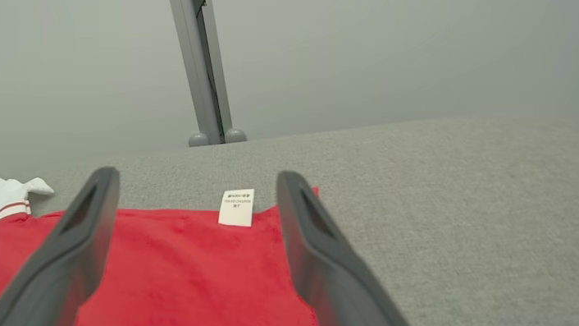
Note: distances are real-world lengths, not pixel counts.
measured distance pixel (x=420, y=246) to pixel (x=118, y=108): 23.6 inches
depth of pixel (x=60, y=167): 17.4 inches
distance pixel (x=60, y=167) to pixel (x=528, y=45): 27.9 inches
